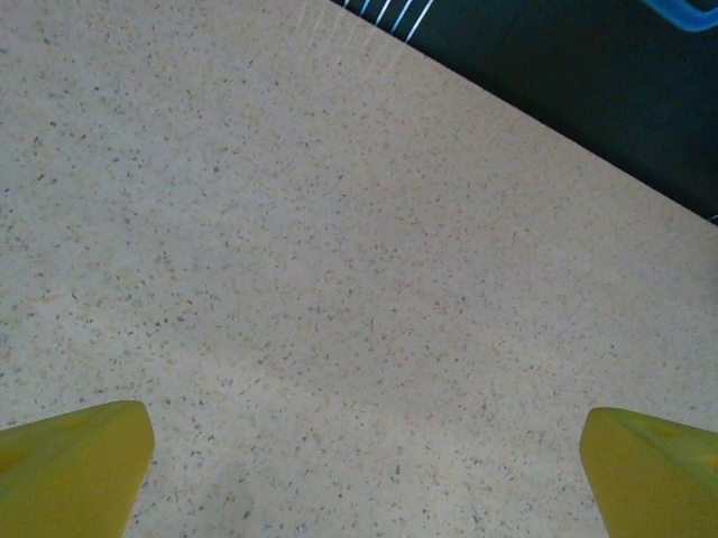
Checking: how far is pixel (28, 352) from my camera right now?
21.7 cm
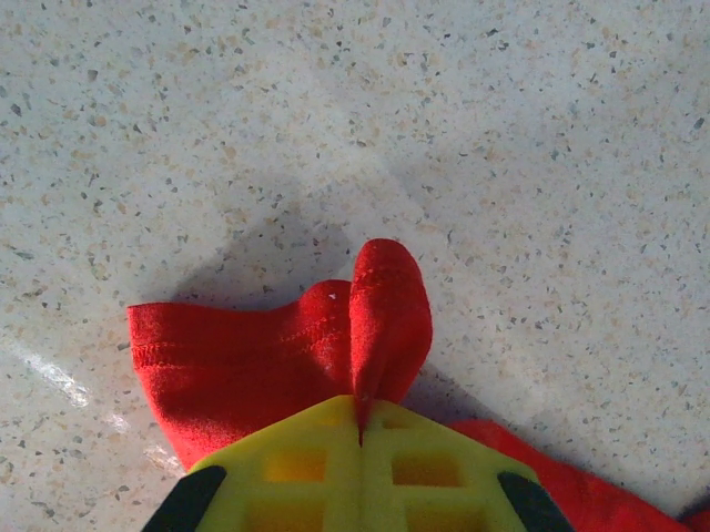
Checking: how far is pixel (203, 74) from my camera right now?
14.0 cm
